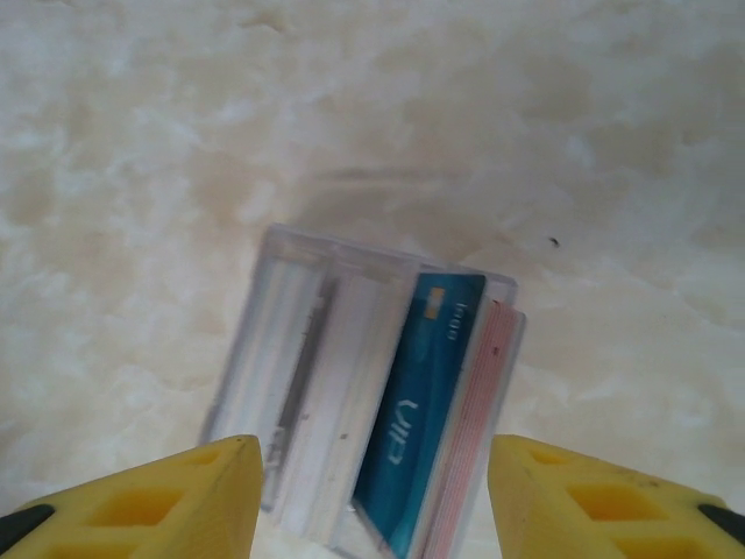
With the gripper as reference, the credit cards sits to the right.
